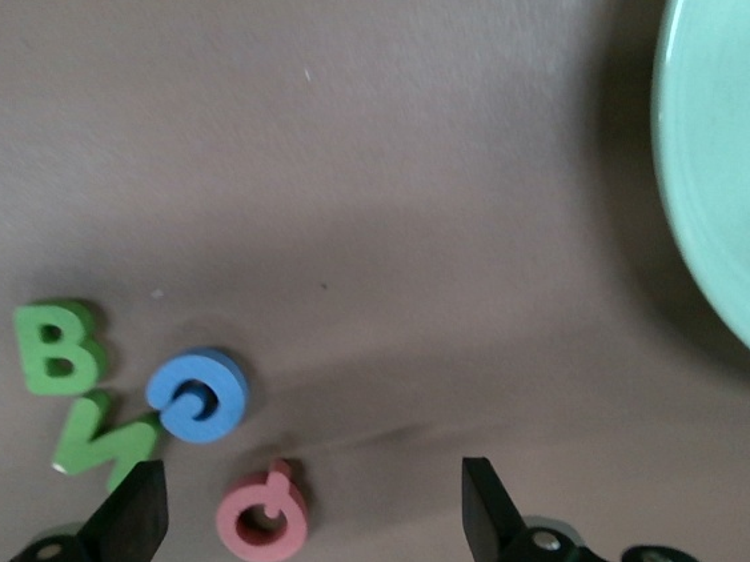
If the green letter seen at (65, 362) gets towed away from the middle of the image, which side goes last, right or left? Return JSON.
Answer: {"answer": "right"}
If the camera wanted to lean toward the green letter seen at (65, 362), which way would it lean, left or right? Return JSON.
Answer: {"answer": "left"}
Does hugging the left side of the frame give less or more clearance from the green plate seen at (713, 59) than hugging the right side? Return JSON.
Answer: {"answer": "more"}
